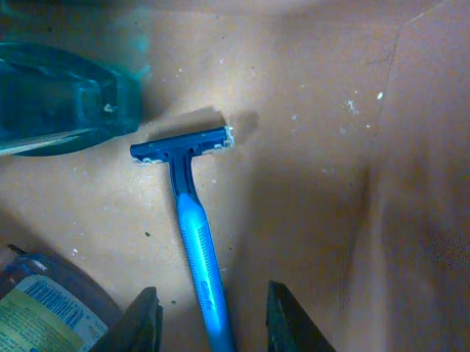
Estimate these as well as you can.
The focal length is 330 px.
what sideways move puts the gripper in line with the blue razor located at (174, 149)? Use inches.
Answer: 0.4 in to the left
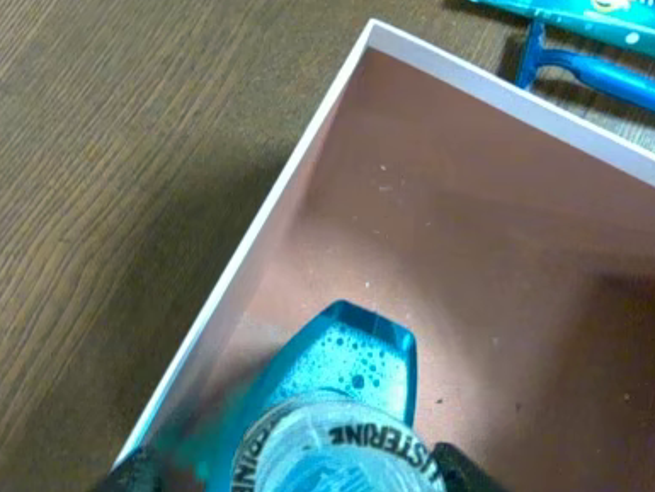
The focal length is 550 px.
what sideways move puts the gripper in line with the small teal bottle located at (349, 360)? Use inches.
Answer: 0.5 in to the right
